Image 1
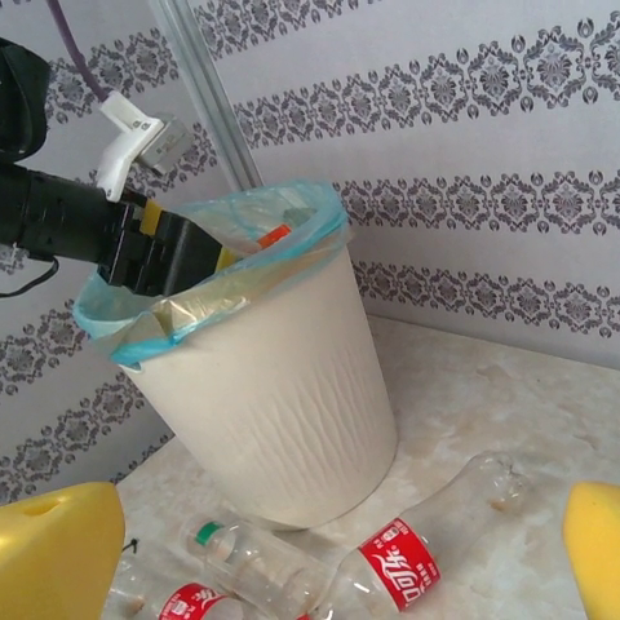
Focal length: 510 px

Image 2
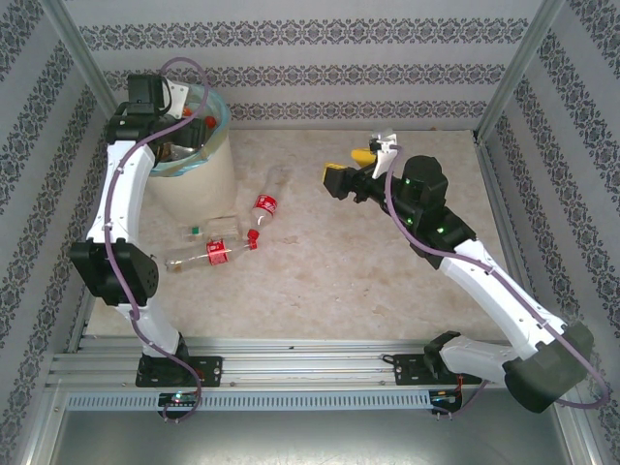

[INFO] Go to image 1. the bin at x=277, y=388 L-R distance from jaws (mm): 54 to the left
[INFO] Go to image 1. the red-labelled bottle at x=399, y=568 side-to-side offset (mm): 48 to the right
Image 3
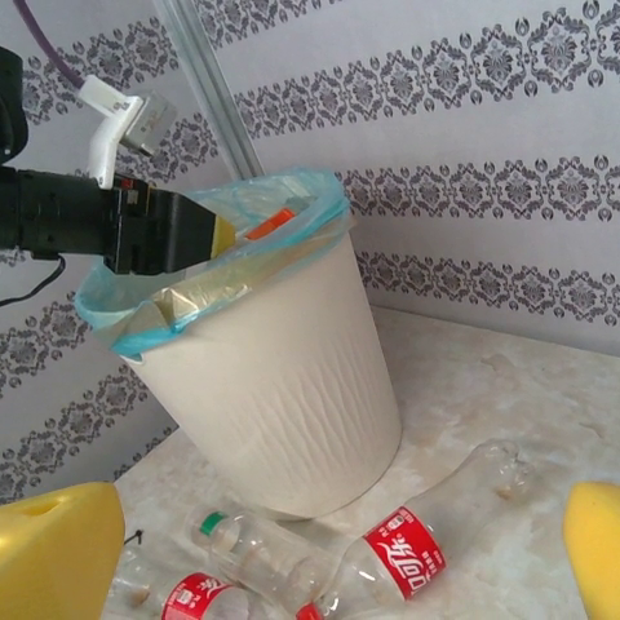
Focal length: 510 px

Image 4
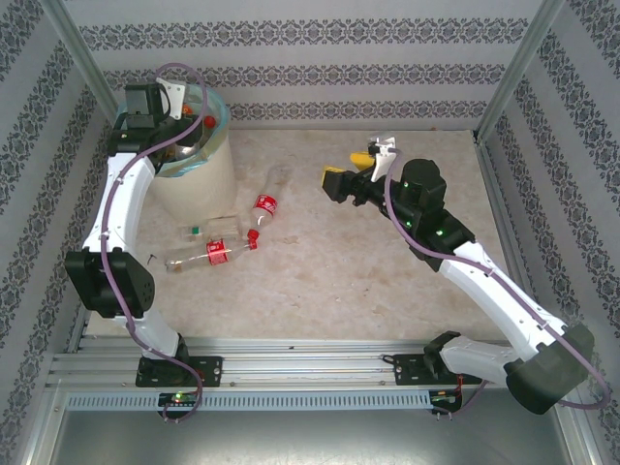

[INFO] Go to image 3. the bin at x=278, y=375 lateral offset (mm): 53 to the left
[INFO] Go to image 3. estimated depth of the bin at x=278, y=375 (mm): 431
